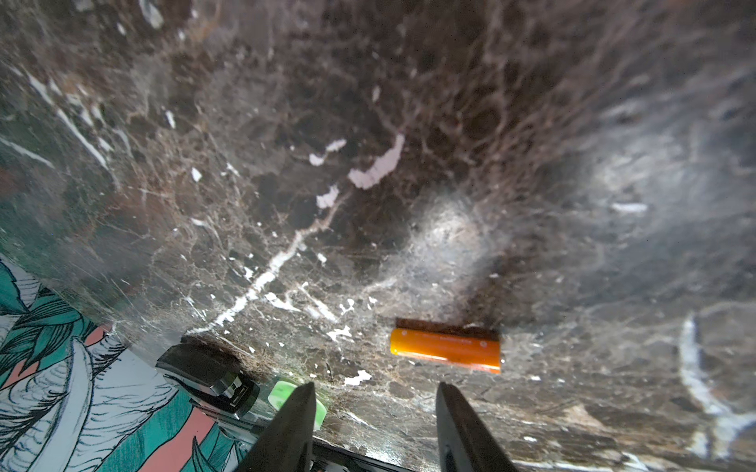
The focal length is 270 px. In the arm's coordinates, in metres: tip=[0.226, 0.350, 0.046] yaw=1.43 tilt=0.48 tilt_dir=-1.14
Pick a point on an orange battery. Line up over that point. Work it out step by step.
Orange battery: pixel (453, 349)
Where the gripper would land: (394, 336)
Offset right in the image: about 0.023 m
Offset up in the image: about 0.005 m (measured in the arm's xy plane; from this camera angle, the point appears below the landing spot)
Image right, in the arm's axes = (cos(yaw), sin(yaw)) = (cos(1.43), sin(1.43)) = (0.140, 0.990)
Image up, in the arm's axes = (-sin(yaw), cos(yaw)) = (-0.990, 0.140)
Move = offset right * image right + offset up * image up = 0.023 * (0.140, 0.990) + 0.005 * (-0.990, 0.140) = (-0.002, 0.023) m
Goal = tip + move = (0.226, 0.350) + (-0.002, 0.023) = (0.224, 0.373) m
Length of the move = sqrt((-0.002)^2 + 0.023^2) = 0.023 m
Lined up before the move (within 0.02 m)? 0.023 >= 0.02, so no
